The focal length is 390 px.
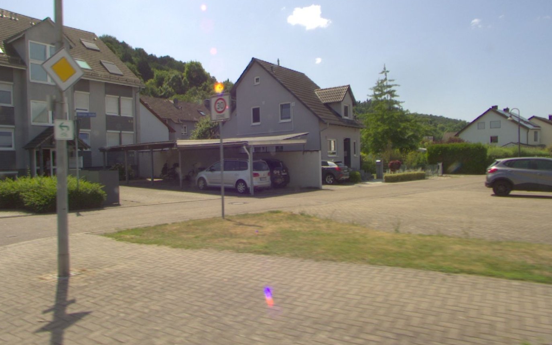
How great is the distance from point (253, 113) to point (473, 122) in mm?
63648

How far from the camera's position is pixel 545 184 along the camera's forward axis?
16.5 meters

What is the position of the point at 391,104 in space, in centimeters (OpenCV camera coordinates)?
(1408, -808, 4991)

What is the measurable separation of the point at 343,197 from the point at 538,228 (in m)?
8.30

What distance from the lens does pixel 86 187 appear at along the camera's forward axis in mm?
13085

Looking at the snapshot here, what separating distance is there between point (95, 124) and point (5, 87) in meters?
6.30

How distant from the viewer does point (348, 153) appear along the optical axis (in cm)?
3288

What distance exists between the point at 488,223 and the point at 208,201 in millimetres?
9748

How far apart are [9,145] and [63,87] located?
2304cm

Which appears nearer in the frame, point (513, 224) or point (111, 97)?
point (513, 224)

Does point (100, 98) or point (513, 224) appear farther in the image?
point (100, 98)

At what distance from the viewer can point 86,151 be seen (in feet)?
89.4

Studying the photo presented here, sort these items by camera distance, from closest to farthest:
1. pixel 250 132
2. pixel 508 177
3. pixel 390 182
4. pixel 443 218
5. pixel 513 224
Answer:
pixel 513 224, pixel 443 218, pixel 508 177, pixel 390 182, pixel 250 132

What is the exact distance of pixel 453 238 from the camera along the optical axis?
8060mm

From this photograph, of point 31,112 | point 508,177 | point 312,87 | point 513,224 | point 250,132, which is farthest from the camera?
point 312,87

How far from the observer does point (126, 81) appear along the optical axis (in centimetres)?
2971

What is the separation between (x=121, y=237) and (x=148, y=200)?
8.24 meters

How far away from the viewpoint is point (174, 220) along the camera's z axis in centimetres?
1071

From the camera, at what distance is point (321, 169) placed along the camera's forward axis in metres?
22.4

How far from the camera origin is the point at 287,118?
1168 inches

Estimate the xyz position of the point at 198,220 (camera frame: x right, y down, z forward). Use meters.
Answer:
(-1.95, 1.15, 9.76)

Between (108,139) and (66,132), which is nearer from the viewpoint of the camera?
(66,132)

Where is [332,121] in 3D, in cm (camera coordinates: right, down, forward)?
(397, -348, 2858)
